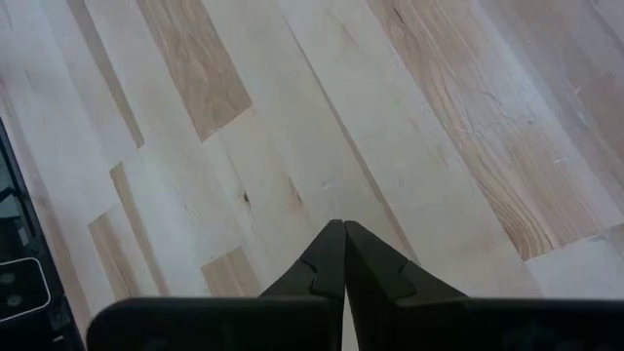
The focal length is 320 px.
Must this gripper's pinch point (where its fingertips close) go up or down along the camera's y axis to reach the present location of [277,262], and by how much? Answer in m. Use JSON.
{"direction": "down", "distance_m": 0.034}

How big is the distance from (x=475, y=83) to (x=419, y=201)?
65 millimetres

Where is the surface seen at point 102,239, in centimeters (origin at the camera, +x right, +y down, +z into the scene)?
(-16.7, 4.9, 24.9)

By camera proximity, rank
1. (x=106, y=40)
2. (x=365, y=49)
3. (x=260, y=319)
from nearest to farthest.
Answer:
1. (x=260, y=319)
2. (x=365, y=49)
3. (x=106, y=40)

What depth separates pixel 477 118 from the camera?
6.15 inches

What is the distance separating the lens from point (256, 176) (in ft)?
0.656

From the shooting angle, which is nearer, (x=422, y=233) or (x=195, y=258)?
(x=422, y=233)

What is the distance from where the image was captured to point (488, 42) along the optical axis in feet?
0.504

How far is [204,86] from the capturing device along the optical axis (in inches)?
8.37

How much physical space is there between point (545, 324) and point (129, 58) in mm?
280

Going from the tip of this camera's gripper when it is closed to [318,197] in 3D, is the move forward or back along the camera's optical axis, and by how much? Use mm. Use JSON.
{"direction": "forward", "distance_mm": 77}

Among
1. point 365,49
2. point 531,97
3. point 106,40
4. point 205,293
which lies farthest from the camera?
point 106,40

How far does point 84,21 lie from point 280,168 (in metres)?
0.211

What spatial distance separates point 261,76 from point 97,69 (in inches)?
5.83

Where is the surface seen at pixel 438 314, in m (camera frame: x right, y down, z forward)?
(0.017, 0.019, 0.043)

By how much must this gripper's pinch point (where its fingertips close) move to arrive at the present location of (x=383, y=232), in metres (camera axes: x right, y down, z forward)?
(0.028, 0.011, 0.064)

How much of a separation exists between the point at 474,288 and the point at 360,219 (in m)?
0.066

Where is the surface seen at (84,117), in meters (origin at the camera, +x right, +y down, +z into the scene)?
(-0.185, -0.049, 0.254)

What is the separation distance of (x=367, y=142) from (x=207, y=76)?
11.8 centimetres

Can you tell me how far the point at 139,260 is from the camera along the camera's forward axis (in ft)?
0.773

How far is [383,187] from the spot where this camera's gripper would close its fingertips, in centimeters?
7.1

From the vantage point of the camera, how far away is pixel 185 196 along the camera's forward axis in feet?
0.721

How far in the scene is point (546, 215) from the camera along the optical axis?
14.7 centimetres

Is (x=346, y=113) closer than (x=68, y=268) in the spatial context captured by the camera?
Yes

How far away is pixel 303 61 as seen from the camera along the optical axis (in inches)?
7.39

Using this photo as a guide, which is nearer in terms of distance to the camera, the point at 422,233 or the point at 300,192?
the point at 422,233

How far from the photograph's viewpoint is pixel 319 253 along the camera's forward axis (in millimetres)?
77
